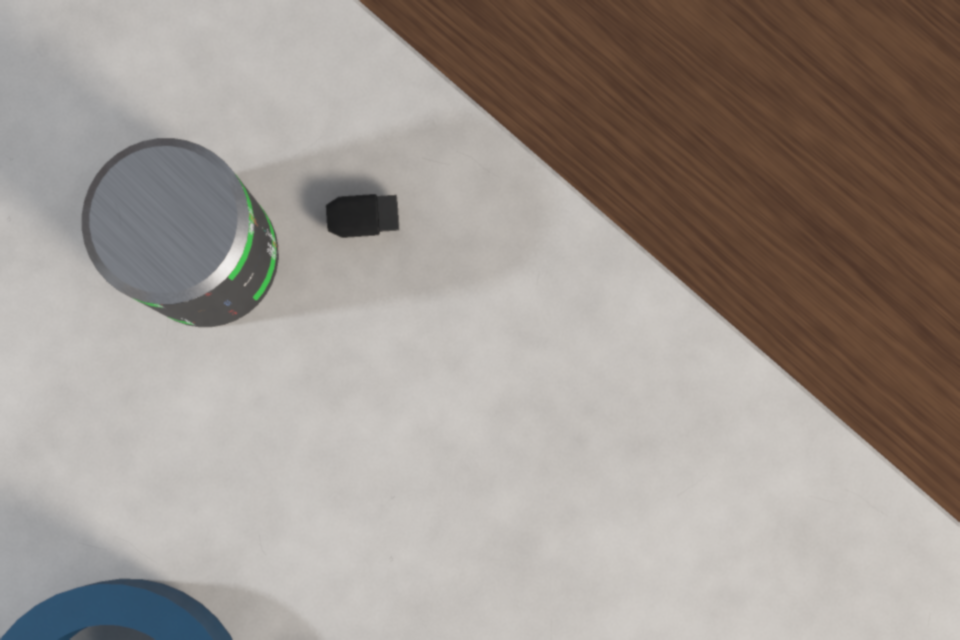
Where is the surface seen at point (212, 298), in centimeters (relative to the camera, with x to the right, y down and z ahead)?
(-10.8, -0.9, 78.3)

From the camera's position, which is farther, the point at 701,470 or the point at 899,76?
the point at 899,76

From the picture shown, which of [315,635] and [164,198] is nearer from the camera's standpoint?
[164,198]

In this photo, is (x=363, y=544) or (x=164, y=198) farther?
(x=363, y=544)

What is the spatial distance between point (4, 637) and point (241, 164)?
0.766 ft

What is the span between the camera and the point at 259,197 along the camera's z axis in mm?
885

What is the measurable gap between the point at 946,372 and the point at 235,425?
35.15 inches

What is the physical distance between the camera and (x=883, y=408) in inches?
63.60

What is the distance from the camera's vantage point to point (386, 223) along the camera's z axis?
873mm

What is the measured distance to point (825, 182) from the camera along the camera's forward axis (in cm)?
163.1

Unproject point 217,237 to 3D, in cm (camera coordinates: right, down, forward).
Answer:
(-10.2, -3.2, 76.1)

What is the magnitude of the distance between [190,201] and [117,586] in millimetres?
175

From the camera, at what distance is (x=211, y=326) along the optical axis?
871 millimetres

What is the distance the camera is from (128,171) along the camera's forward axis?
2.504 ft

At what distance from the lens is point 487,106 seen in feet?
5.370

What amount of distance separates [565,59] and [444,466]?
0.821 m

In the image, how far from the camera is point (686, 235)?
1628 millimetres
